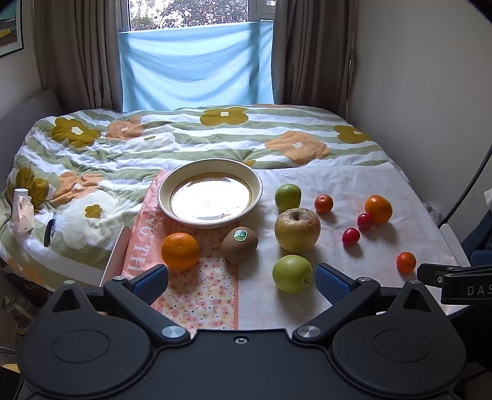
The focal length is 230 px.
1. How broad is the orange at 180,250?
57 millimetres
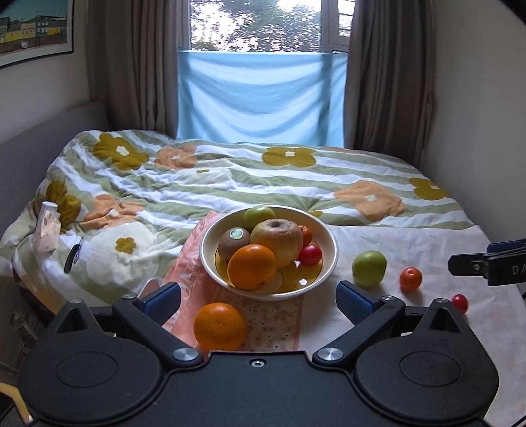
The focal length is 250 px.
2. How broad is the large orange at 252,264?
57 millimetres
